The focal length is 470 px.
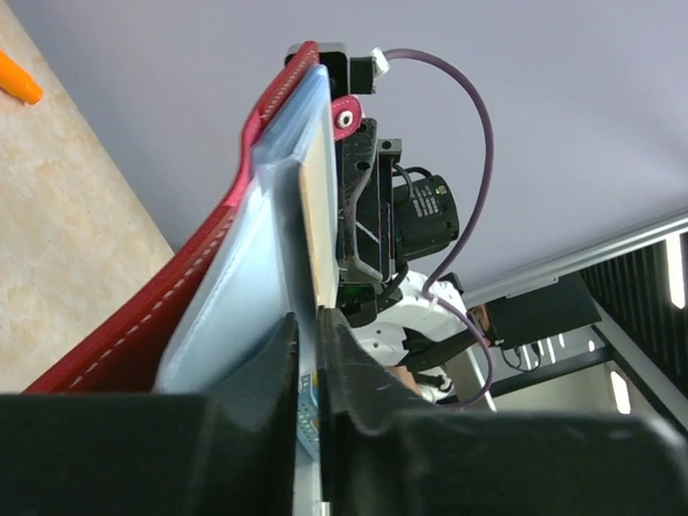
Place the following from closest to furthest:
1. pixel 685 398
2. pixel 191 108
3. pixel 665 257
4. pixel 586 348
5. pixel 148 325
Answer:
pixel 148 325 → pixel 191 108 → pixel 665 257 → pixel 685 398 → pixel 586 348

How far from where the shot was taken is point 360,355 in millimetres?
111

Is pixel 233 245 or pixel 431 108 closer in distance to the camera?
pixel 233 245

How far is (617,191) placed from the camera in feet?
2.727

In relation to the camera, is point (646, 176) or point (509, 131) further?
point (646, 176)

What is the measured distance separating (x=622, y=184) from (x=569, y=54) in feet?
0.845

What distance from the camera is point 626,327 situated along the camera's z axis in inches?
175.16

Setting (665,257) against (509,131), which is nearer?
(509,131)

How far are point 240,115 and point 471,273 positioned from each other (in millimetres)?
517

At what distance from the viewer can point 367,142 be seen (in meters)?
0.274

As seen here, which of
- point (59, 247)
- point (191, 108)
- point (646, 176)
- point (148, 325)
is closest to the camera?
point (148, 325)

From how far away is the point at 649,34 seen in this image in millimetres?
698

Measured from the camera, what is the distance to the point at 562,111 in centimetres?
75.0

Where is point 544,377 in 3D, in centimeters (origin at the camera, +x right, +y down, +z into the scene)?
(191.3, 114.9, 456.4)

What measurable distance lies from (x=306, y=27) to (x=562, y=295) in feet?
2.452

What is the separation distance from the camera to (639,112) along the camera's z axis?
757 mm

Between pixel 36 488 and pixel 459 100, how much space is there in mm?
774

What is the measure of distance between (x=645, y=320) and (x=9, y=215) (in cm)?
481.9

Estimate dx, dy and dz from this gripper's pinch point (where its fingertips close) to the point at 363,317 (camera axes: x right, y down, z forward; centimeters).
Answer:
(2.7, 3.4, 26.7)

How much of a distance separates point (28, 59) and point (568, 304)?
104.8 cm

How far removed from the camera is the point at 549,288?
1.024 metres

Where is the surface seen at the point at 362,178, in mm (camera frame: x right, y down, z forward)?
(10, -43, 252)

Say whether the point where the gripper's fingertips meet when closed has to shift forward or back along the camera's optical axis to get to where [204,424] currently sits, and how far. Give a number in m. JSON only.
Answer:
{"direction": "back", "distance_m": 0.113}

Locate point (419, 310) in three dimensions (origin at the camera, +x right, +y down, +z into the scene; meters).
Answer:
(0.080, 0.056, 0.504)

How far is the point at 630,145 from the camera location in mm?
786

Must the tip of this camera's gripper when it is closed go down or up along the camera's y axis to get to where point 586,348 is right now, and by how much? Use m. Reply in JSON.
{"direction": "down", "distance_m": 0.847}

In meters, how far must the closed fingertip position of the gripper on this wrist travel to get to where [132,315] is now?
0.068
